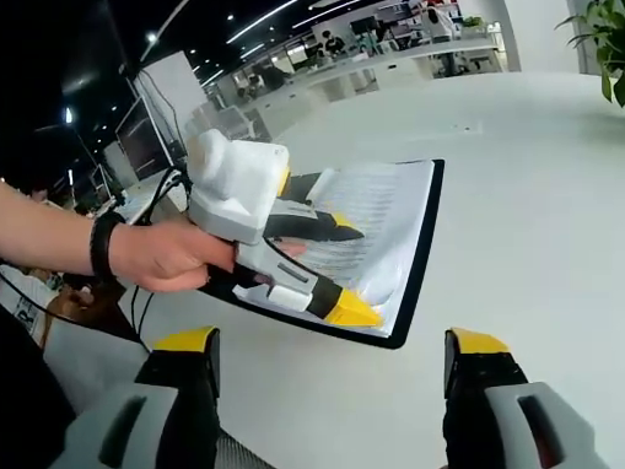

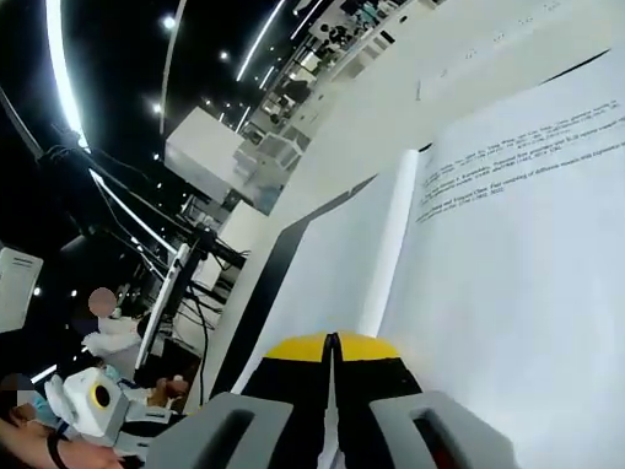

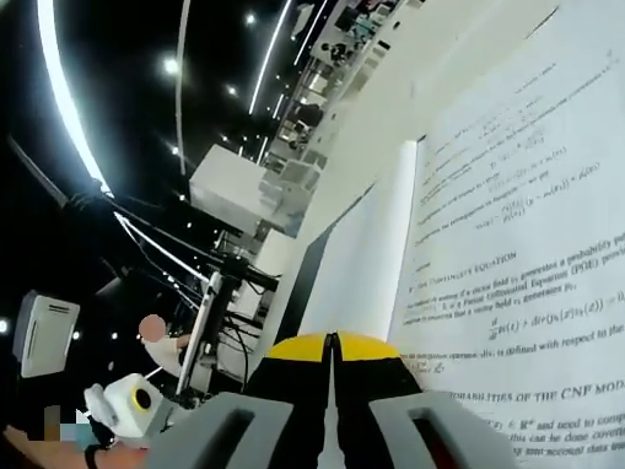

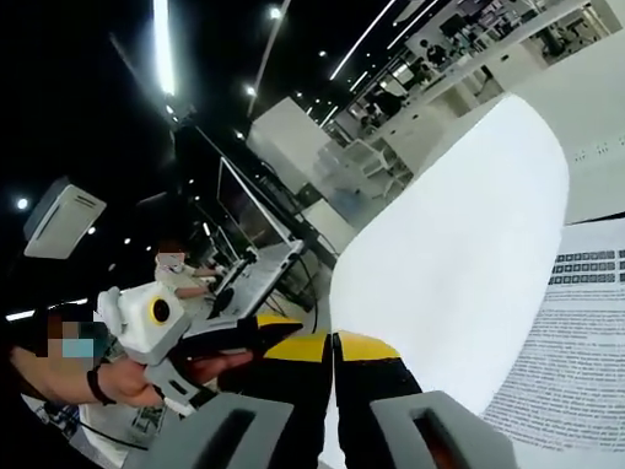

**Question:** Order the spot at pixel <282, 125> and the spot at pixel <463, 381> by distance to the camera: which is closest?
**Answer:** The spot at pixel <463, 381> is in front.

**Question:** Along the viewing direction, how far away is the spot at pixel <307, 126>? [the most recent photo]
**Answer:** 4550 mm from the camera.

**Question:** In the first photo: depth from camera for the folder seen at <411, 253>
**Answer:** I'd estimate 263 mm.

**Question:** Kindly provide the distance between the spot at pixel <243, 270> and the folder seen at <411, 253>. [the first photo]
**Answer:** I get 173 mm.

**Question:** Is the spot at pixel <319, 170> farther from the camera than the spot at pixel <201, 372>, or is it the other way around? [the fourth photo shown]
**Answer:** Farther: the spot at pixel <319, 170>

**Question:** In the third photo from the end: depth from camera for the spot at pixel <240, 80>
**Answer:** Close to 4328 mm.

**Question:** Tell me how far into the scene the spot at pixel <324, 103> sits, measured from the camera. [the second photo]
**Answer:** It's 2276 mm away.

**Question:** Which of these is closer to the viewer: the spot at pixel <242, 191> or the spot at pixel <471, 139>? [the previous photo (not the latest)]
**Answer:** The spot at pixel <471, 139> is closer to the camera.

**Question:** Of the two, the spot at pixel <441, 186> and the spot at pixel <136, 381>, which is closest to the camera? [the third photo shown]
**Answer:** The spot at pixel <441, 186> is closest.

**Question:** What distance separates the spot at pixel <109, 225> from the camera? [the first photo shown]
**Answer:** Looks like 184 mm.

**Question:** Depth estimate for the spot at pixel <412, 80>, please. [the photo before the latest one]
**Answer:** Maybe 284 mm.

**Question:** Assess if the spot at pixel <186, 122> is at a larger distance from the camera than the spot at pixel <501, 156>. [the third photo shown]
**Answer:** Yes

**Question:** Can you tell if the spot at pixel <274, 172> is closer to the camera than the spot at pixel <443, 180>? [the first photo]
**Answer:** Yes

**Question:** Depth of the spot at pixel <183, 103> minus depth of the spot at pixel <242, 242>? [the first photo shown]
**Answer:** Close to 3557 mm.

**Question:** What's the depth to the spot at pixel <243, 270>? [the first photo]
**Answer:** Maybe 197 mm.

